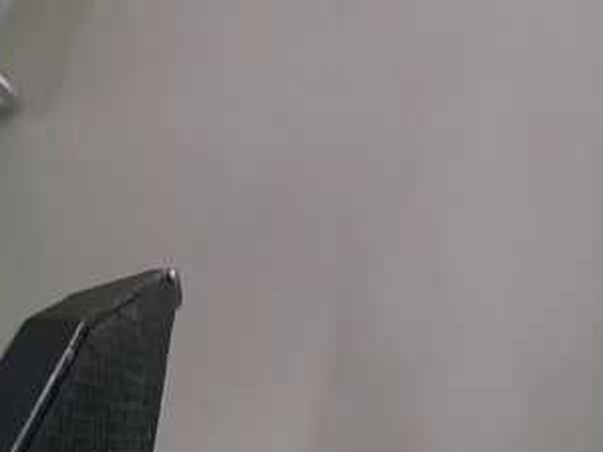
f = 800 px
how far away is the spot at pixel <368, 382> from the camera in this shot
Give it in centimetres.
The depth is 16.2 centimeters.
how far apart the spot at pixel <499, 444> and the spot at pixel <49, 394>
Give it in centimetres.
Somewhere around 11.3 centimeters.
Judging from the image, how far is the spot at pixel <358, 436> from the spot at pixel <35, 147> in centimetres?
It's about 9.8 centimeters.
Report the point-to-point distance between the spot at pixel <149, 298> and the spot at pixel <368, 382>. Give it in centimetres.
Somewhere around 7.9 centimeters.
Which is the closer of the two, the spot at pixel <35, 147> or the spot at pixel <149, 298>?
The spot at pixel <149, 298> is the nearer one.
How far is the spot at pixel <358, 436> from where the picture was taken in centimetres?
Looks like 15.6 centimeters.
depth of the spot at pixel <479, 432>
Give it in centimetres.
The spot at pixel <479, 432> sits about 15.9 centimeters away.
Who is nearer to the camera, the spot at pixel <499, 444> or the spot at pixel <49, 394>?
The spot at pixel <49, 394> is closest.
